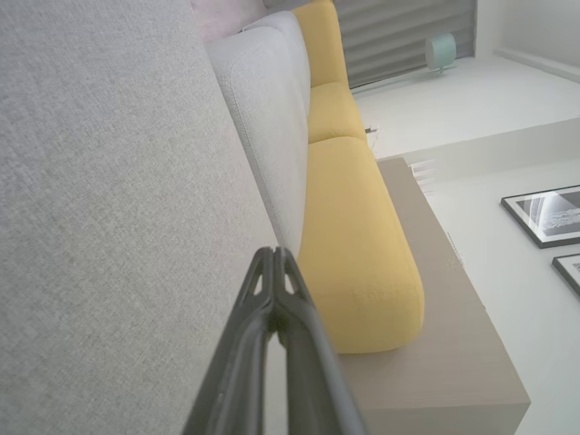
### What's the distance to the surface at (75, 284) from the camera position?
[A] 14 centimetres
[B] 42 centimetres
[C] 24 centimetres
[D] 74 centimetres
[A]

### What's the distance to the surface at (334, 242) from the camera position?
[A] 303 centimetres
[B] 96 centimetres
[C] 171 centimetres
[B]

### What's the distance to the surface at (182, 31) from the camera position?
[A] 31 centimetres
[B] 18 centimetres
[A]

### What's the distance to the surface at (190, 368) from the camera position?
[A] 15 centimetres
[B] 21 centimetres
[B]

